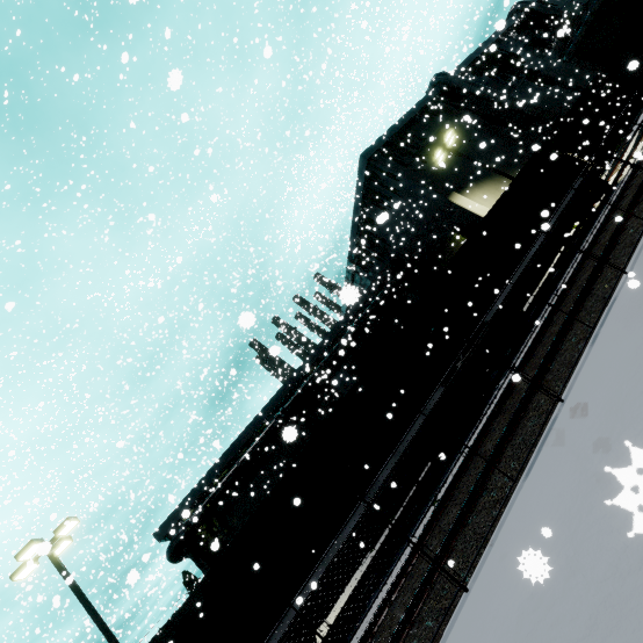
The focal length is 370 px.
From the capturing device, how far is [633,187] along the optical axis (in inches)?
577

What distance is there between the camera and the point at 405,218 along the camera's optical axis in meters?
33.0

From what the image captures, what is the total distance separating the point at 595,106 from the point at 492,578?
42.6 meters

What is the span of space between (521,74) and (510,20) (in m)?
8.47

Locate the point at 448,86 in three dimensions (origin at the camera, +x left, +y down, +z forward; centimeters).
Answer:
(-1187, -2208, 3424)

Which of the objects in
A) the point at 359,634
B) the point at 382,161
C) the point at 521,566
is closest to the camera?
the point at 521,566

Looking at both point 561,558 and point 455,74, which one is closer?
point 561,558

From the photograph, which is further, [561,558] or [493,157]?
[493,157]

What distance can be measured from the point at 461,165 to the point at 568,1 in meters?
32.8

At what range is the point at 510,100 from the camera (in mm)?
31230

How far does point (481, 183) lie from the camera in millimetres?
29307

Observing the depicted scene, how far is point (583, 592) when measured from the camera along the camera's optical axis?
450 cm

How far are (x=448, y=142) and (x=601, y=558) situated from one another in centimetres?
2690

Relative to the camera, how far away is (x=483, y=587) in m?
6.22

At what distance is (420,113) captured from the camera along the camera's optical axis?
32531 millimetres

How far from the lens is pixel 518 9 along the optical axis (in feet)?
130

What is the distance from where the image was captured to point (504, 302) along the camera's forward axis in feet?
49.4

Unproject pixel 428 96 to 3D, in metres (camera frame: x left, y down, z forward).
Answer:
(-9.62, -20.24, 32.83)

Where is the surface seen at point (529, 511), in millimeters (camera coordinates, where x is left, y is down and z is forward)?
(-3423, 3104, 6408)

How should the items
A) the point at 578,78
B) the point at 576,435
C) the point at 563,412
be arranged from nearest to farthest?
the point at 576,435 < the point at 563,412 < the point at 578,78

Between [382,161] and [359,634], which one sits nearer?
[359,634]

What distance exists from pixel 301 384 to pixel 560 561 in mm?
27188

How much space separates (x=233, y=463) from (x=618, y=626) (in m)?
28.3
